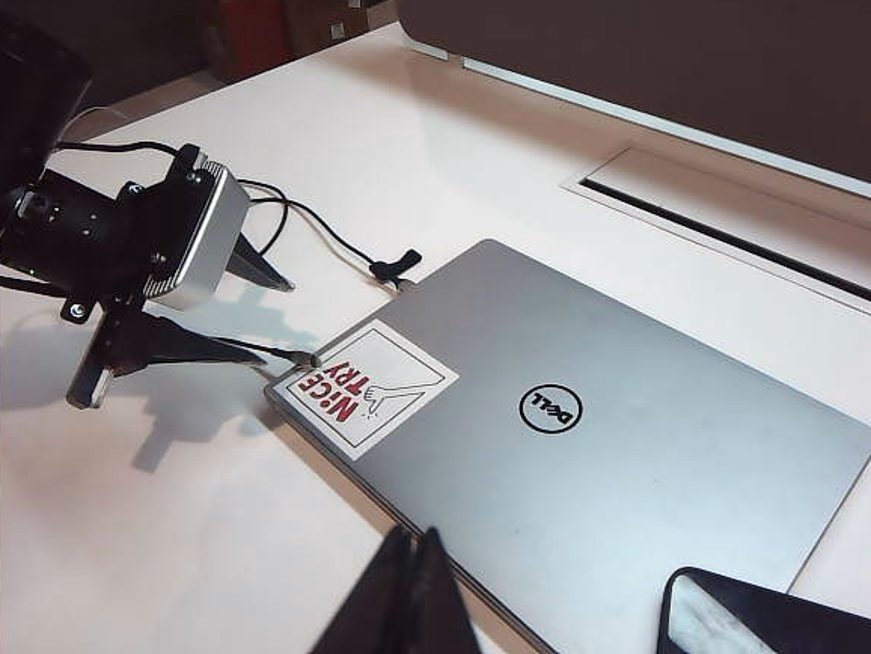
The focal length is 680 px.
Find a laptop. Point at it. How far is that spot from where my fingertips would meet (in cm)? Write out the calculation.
Where the fingertips would meet: pixel (417, 556), depth ≈ 9.6 cm
Laptop: pixel (585, 451), depth ≈ 41.2 cm
Forward = object depth - fingertip depth = 41.2 - 9.6 = 31.6 cm
Right of the fingertips ≈ 7.1 cm
Down from the fingertips ≈ 6.0 cm
Total distance = √(forward² + right² + down²) = √(31.6² + 7.1² + 6.0²) = 32.9 cm
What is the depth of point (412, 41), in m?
1.012
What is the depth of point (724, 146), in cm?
71.5
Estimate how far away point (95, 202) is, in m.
0.377
